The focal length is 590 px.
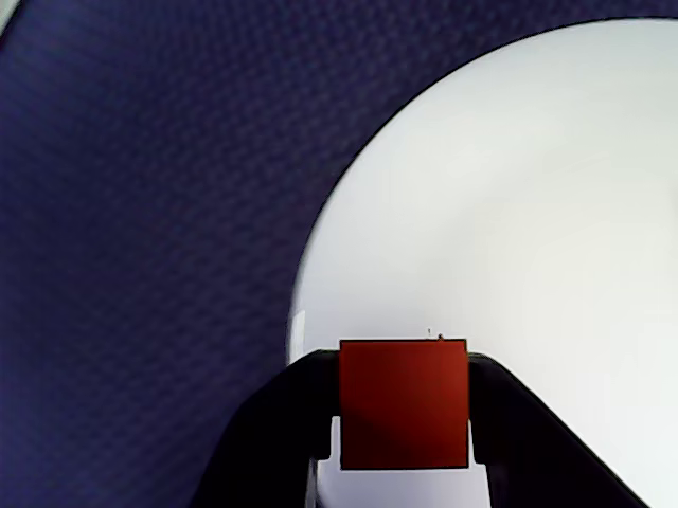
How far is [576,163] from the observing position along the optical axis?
19.6cm

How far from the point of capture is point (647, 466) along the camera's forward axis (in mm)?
174

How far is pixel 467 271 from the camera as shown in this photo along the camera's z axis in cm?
20.5

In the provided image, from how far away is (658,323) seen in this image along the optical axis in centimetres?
18.1

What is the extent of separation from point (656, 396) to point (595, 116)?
0.335 ft

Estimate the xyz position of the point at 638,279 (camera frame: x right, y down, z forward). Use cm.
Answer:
(9.0, 1.0, 18.6)

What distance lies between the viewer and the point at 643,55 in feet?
0.598

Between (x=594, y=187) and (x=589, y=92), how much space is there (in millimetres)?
35

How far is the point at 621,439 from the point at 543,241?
0.077 metres

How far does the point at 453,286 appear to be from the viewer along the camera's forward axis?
0.673 ft

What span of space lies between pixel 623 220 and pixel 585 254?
1.9cm

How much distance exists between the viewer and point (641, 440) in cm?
17.6

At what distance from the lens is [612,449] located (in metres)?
0.179

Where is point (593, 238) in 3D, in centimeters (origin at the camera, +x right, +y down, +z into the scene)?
(7.4, -0.4, 19.2)

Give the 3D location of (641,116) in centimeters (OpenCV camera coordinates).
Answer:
(9.4, -4.8, 18.6)

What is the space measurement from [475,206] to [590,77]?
65 millimetres

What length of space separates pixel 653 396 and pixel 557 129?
0.332 feet

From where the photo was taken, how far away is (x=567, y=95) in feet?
0.629
